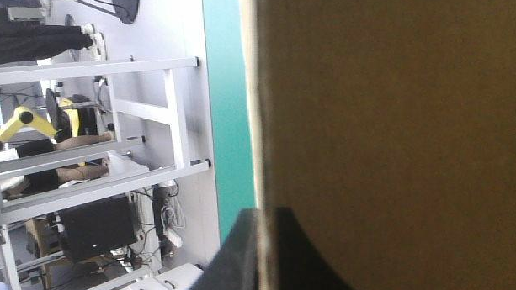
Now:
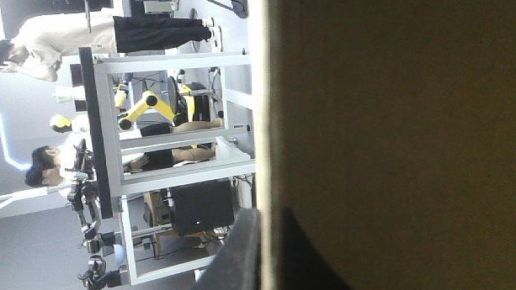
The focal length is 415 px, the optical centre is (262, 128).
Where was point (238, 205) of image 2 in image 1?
[139, 222]
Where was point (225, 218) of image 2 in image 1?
[125, 238]
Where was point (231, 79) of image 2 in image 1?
[121, 88]
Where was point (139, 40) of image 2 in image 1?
[6, 50]
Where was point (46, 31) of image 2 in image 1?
out of view
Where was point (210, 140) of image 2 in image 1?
[101, 156]
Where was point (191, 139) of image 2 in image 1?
[78, 156]
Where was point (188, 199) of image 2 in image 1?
[82, 221]
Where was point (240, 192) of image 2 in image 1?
[140, 208]
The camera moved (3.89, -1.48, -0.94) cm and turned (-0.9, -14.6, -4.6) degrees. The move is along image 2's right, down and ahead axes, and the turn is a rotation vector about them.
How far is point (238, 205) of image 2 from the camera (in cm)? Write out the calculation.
Match in image 1: (139, 222)
Lens distortion: small
With the camera's turn undone = (139, 222) rotated by (0.9, 14.6, 4.6) degrees = (242, 206)
Parallax in x = 242 − 238 = 4 px, too small to triangulate
Depth ≈ 355.5 cm
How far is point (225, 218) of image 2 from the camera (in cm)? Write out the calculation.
Match in image 1: (125, 238)
Lens distortion: small
With the camera's turn undone = (125, 238) rotated by (0.9, 14.6, 4.6) degrees = (228, 219)
Parallax in x = 228 − 225 = 3 px, too small to triangulate
Depth ≈ 353.5 cm
